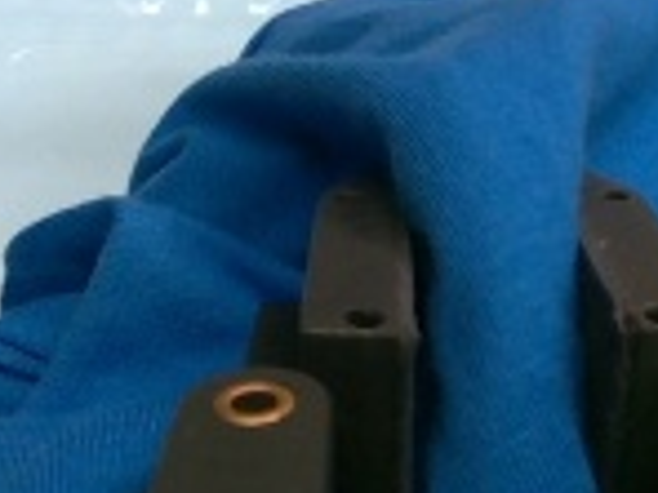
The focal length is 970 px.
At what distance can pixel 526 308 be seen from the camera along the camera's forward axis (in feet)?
0.283

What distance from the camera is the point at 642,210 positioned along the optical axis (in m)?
0.095

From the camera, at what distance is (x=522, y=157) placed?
93mm

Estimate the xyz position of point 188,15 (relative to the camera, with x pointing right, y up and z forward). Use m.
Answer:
(-0.043, 0.071, 0.295)

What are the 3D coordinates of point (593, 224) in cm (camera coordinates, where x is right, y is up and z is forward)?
(2.6, 0.2, 9.2)

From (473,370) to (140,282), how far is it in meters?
0.044

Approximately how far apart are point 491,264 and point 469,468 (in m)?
0.018

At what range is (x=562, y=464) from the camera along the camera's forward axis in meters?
0.081

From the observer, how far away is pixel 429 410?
3.37 inches

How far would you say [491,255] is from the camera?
88 mm

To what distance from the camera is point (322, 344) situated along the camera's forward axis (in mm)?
77

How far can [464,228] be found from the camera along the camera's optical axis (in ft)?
0.295

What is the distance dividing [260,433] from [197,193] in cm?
6.6

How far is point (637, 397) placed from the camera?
76 millimetres

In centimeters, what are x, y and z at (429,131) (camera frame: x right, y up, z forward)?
(1.0, 1.1, 9.5)
